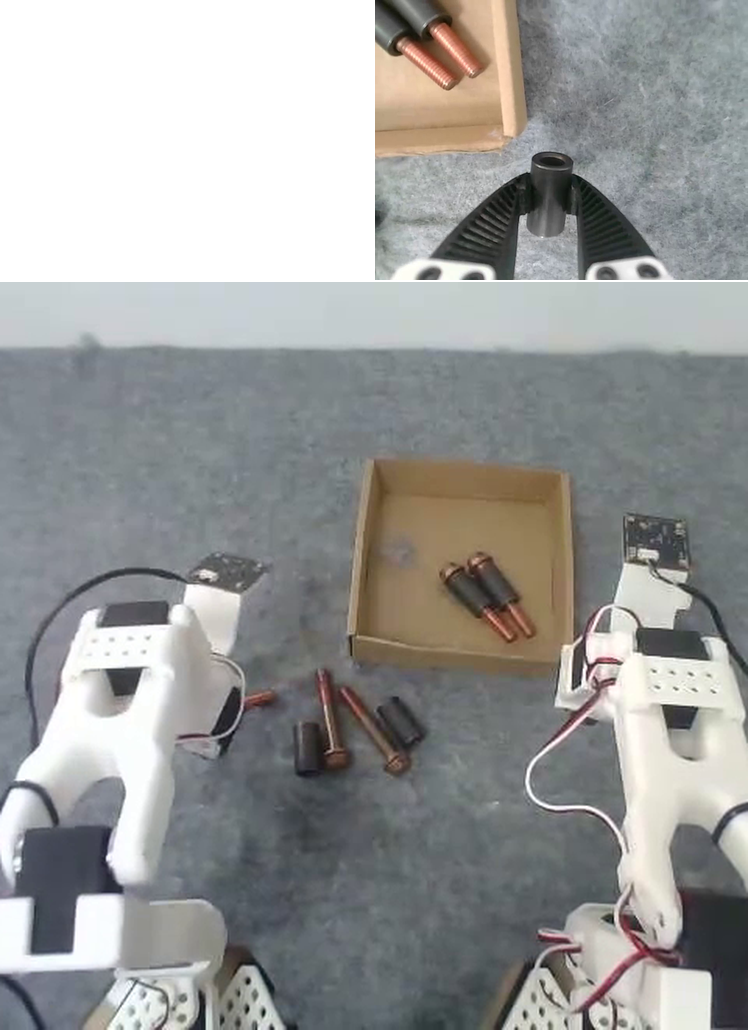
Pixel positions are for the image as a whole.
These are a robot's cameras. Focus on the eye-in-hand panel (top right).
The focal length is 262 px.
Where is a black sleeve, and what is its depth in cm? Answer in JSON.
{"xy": [550, 189], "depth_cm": 11.6}
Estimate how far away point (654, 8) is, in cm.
13.5
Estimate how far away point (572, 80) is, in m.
0.14
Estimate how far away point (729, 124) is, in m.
0.14
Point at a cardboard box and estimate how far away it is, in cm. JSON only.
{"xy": [509, 70], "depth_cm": 10.9}
